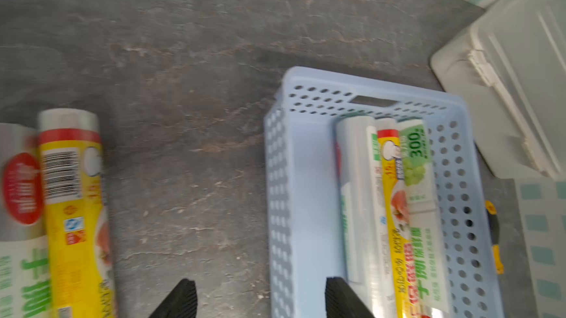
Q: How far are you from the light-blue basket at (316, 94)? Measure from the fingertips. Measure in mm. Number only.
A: 195
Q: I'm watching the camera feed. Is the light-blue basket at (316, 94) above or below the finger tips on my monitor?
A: above
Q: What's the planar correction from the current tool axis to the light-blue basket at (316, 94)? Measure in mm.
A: 63 right and 51 up
